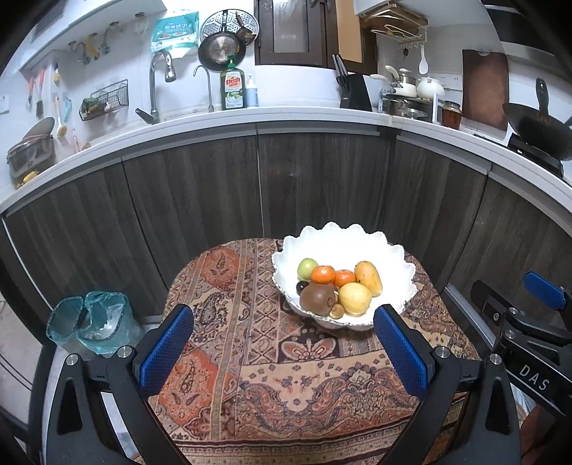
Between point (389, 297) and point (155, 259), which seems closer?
point (389, 297)

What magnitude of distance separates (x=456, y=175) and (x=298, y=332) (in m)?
0.514

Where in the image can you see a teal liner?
(93,322)

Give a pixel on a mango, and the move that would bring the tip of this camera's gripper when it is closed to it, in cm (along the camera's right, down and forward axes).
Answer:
[368,278], offset (16.5, 3.3, 26.8)

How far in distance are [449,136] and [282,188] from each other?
0.500 m

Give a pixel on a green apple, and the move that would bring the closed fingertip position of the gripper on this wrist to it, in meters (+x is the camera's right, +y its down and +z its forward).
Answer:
(306, 268), offset (0.045, 0.014, 0.292)

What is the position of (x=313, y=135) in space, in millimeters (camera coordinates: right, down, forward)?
(86, -309, 572)

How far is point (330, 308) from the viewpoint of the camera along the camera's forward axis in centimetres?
35.5

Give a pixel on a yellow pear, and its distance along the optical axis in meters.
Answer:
(355, 299), 0.351 meters

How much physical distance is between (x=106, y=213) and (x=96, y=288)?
384 mm

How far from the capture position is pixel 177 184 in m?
0.557

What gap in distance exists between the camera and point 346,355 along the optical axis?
314 millimetres

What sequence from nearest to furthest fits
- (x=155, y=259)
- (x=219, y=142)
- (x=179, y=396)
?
(x=179, y=396) → (x=219, y=142) → (x=155, y=259)

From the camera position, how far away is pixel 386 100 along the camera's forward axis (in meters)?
0.937

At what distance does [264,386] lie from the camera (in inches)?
10.80

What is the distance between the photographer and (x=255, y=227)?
700 millimetres

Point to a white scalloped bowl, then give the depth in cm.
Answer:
(390, 265), 43.5 cm

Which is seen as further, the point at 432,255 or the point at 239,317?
the point at 432,255

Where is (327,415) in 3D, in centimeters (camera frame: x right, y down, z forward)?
(6.0, 23.8, 23.1)

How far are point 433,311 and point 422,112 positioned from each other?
3.027 feet

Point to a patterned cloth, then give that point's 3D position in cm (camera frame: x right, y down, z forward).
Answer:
[272,365], at (-1.8, 18.9, 30.4)

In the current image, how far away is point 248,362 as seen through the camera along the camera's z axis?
308mm

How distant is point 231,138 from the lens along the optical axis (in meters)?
0.527
